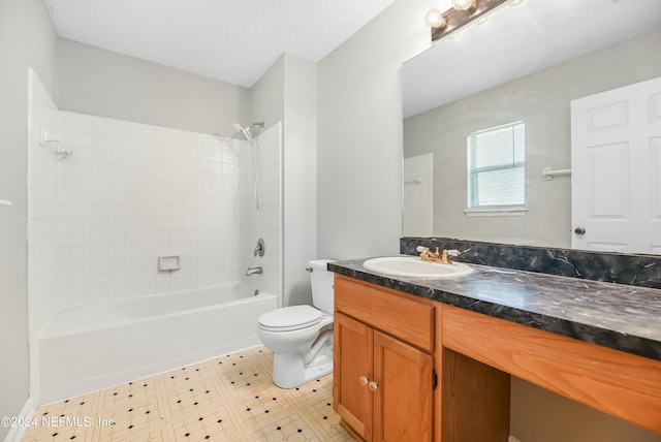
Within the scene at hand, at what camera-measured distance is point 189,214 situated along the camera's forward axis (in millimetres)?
2633

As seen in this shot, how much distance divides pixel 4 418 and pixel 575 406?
90.3 inches

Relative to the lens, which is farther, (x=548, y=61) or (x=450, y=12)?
(x=450, y=12)

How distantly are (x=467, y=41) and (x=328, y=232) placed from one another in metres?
1.52

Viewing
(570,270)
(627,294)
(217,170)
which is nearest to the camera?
(627,294)

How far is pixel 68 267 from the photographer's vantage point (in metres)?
2.14

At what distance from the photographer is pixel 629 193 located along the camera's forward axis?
925mm

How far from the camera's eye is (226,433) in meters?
1.36

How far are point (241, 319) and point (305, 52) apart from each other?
221cm

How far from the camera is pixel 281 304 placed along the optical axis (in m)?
2.35

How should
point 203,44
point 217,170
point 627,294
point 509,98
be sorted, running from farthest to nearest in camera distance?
point 217,170 > point 203,44 > point 509,98 > point 627,294

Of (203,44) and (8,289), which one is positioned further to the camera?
(203,44)

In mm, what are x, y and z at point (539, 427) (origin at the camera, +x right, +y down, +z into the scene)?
(838, 825, 1119)

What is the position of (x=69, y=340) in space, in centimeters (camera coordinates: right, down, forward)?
(-153, 70, 164)

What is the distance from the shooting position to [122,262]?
234 centimetres

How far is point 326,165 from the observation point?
2.34 m

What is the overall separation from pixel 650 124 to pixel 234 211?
2.82m

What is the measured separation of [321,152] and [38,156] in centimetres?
185

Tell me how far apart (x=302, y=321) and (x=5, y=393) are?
4.45 feet

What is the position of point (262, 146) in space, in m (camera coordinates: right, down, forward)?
(-0.64, -0.70, 2.63)

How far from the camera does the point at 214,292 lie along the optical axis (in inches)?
106

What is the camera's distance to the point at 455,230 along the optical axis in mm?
1431

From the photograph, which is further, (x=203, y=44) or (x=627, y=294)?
(x=203, y=44)
